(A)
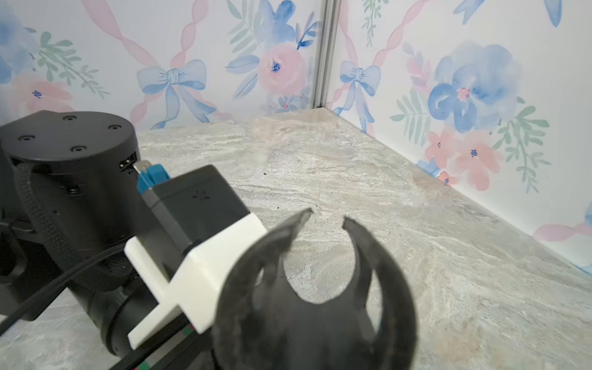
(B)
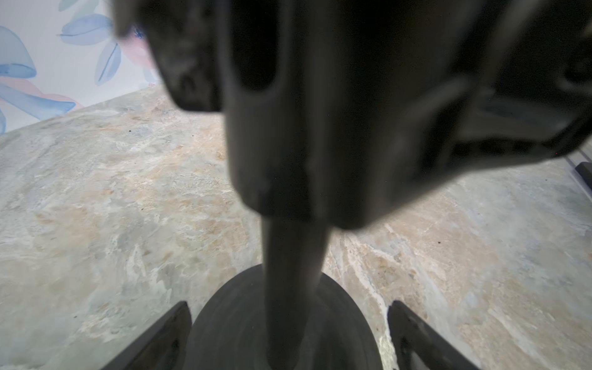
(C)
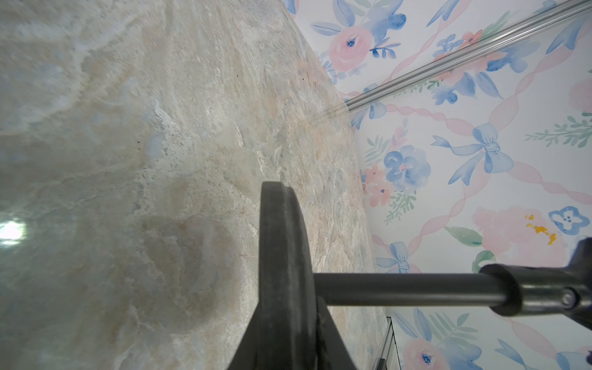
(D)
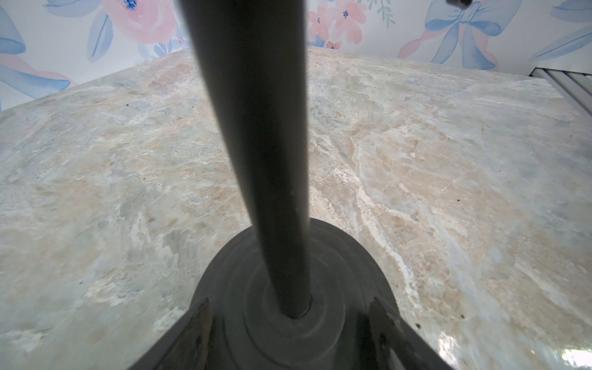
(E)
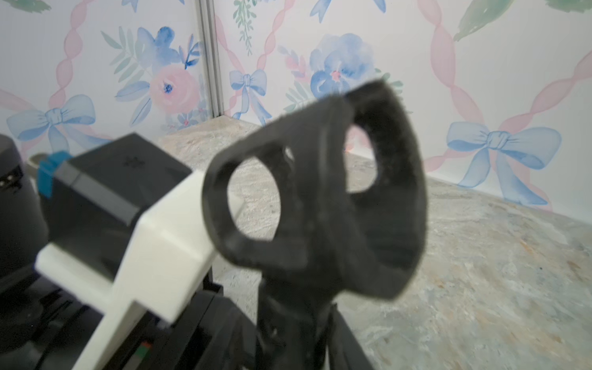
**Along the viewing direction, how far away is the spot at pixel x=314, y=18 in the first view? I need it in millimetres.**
The spot at pixel x=314, y=18 in the first view sits about 742 mm away.

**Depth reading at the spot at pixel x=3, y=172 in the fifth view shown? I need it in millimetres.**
It's 104 mm away.

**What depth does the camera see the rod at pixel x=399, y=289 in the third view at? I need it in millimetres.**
Roughly 113 mm from the viewpoint.

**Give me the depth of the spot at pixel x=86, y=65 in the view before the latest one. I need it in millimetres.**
371 mm or so.

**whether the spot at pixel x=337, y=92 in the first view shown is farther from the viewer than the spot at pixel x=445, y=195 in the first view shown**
Yes.

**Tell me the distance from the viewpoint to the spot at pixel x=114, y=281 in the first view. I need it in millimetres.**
160 mm or so.

